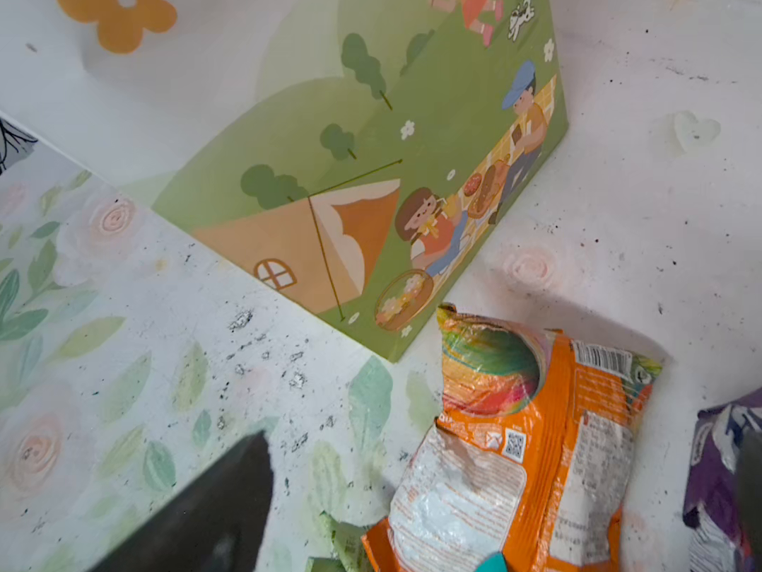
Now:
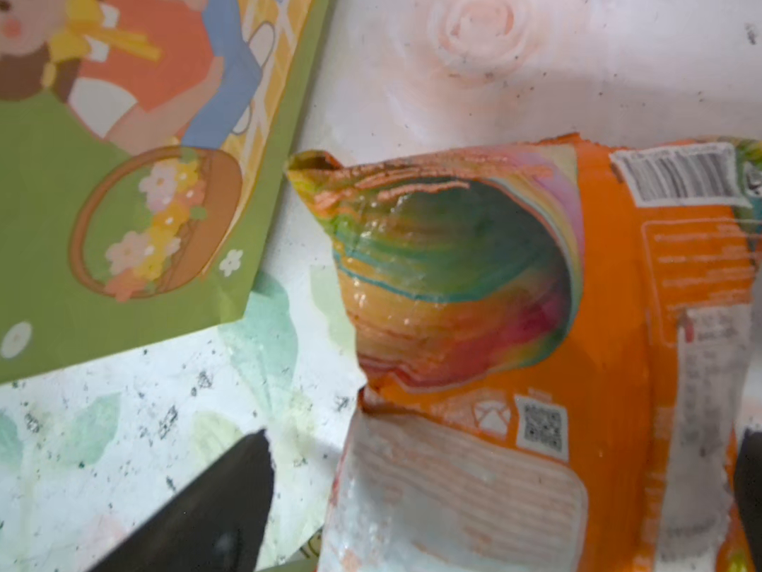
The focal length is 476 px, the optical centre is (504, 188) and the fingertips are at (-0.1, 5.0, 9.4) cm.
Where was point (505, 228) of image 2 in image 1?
[518, 351]
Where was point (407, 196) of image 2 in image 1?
[483, 329]
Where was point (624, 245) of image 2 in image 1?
[565, 374]
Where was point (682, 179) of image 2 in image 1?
[600, 358]
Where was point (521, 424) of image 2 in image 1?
[505, 444]
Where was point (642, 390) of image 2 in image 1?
[559, 438]
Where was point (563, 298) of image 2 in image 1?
[534, 386]
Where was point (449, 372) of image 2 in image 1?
[481, 408]
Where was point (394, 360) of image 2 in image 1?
[459, 400]
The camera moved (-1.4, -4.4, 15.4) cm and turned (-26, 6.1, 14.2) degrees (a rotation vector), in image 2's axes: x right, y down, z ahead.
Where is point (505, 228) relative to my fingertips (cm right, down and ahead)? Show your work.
Same point in image 1: (518, 351)
Lens distortion: small, but non-square pixels can throw off triangulation
Depth by eye ≈ 9.9 cm
Right of the camera = (x - centre x) · depth / focal length = (505 - 504) · 9.9 / 476 = 0.0 cm
Down from the camera = (y - centre y) · depth / focal length = (228 - 188) · 9.9 / 476 = 0.8 cm
Offset = (right, down, depth) - fingertips = (0.0, 0.8, 9.9) - (-0.1, 5.0, 9.4) = (0.1, -4.2, 0.5) cm
If I closed now, would that point be between the fingertips? no
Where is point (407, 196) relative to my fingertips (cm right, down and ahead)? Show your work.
Same point in image 1: (483, 329)
Lens distortion: small, but non-square pixels can throw off triangulation
Depth by eye ≈ 10.2 cm
Right of the camera = (x - centre x) · depth / focal length = (407 - 504) · 10.2 / 476 = -2.1 cm
Down from the camera = (y - centre y) · depth / focal length = (196 - 188) · 10.2 / 476 = 0.2 cm
Offset = (right, down, depth) - fingertips = (-2.1, 0.2, 10.2) - (-0.1, 5.0, 9.4) = (-2.0, -4.8, 0.8) cm
If I closed now, would that point be between the fingertips? no
